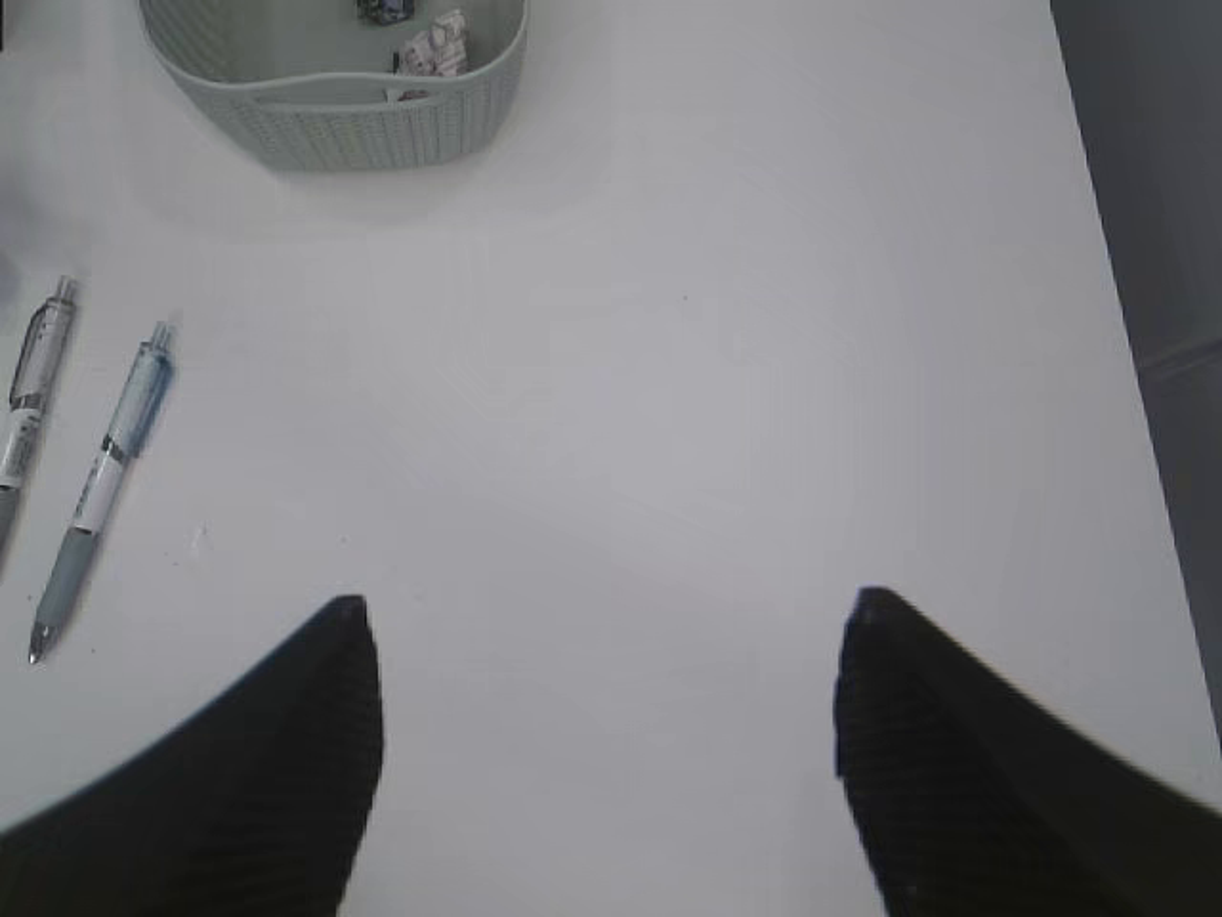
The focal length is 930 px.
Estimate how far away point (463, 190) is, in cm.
45.7
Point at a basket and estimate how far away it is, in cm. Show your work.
Position in the image: (294, 90)
Edge pixels: (178, 85), (516, 85)
Size in the image = 516 − 178 = 338 px
Real size ≈ 13.1 cm
Distance from the camera = focal length × real size / size in the image = 930 × 13.1 / 338 = 36.0 cm
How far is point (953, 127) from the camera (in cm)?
49.4
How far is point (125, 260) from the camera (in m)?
0.431
